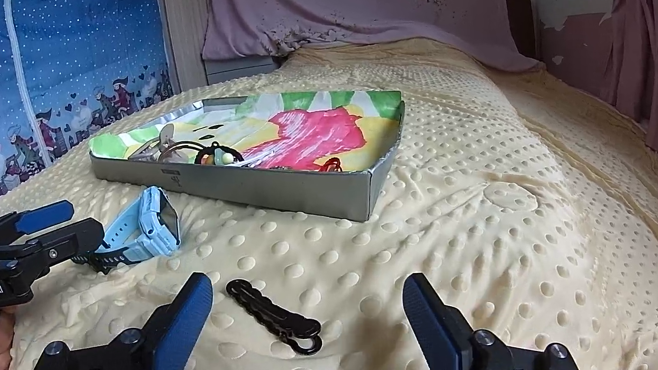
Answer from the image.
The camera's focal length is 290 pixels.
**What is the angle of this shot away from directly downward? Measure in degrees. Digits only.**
61

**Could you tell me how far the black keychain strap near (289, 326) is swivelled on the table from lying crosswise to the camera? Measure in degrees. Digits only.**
34

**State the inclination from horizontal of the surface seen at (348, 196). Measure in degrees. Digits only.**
90

